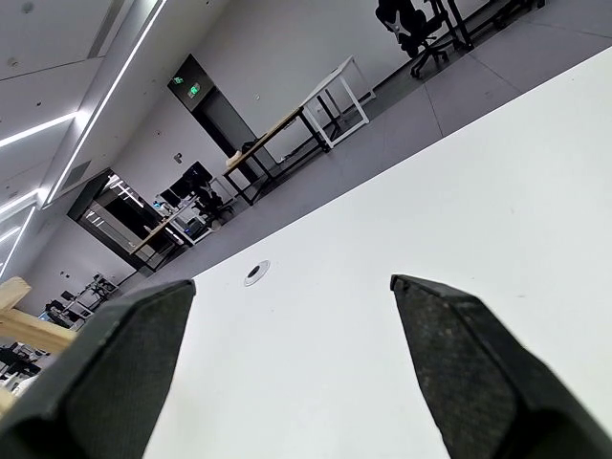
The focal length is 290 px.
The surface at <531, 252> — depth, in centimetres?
about 18.3 cm

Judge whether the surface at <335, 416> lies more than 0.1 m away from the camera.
yes

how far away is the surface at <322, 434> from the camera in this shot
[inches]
about 7.3 in

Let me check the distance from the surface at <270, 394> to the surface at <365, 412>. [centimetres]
about 9.8 cm

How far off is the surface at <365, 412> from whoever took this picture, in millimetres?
about 176 mm

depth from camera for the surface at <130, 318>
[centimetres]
about 6.5 cm

